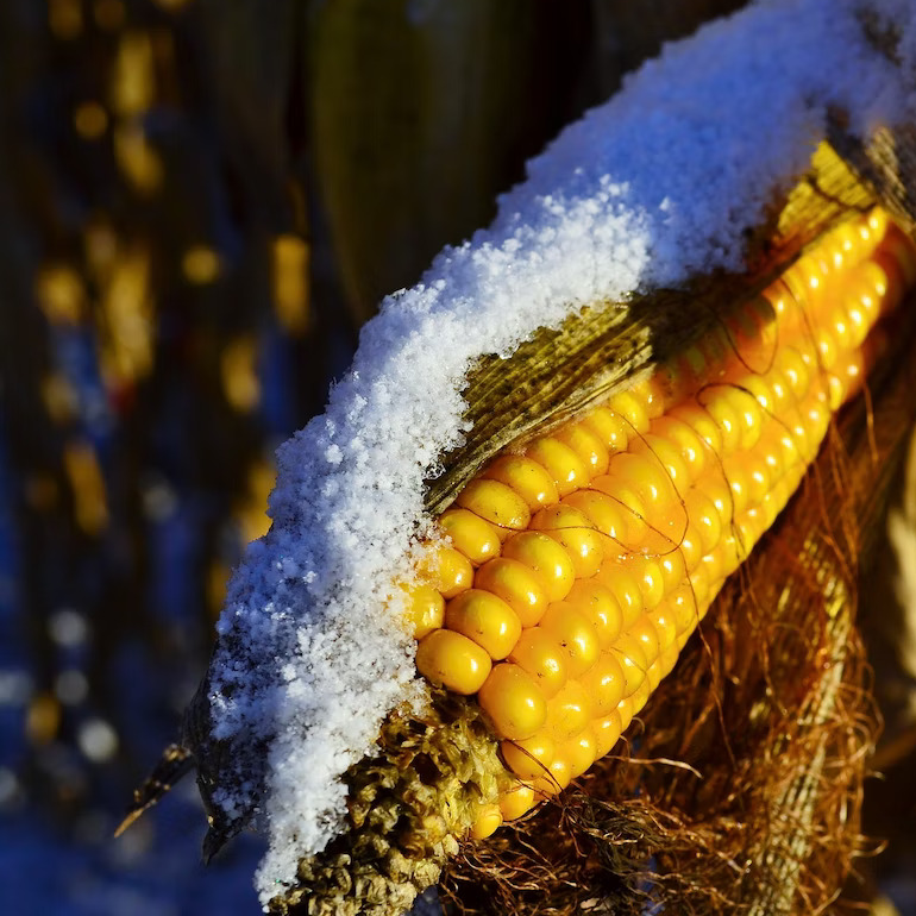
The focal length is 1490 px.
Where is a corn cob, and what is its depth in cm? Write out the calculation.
Position in the image: (635, 518)
Endpoints: (474, 835), (884, 219)
Span in pixels = √((884 − 474)² + (835 − 219)²) = 740 px
Physical span ≈ 13.0 cm
Distance = focal length × physical span / span in pixels = 1490 × 13.0 / 740 = 26.2 cm
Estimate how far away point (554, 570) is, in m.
0.244
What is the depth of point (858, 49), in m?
0.290
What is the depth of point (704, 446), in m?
0.274
